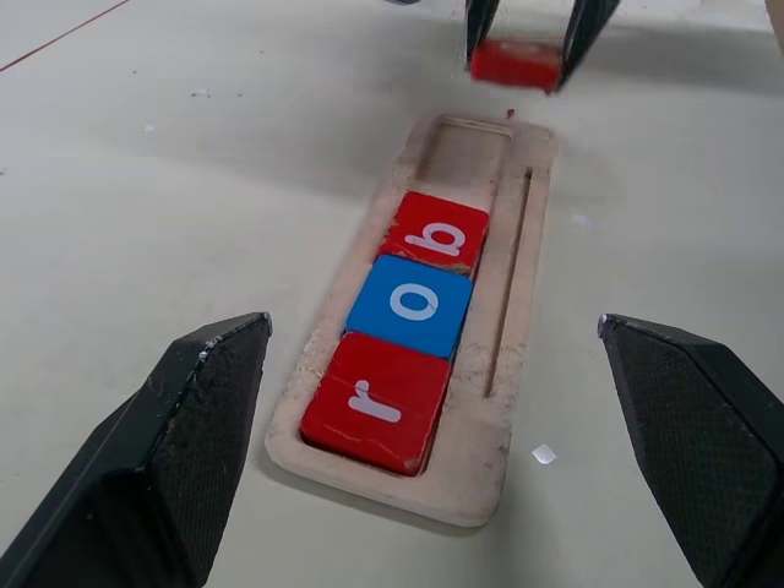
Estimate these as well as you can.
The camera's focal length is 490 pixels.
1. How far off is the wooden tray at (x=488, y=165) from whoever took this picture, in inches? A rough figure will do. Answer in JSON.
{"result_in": 8}
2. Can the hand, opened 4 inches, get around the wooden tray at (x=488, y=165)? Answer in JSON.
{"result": true}
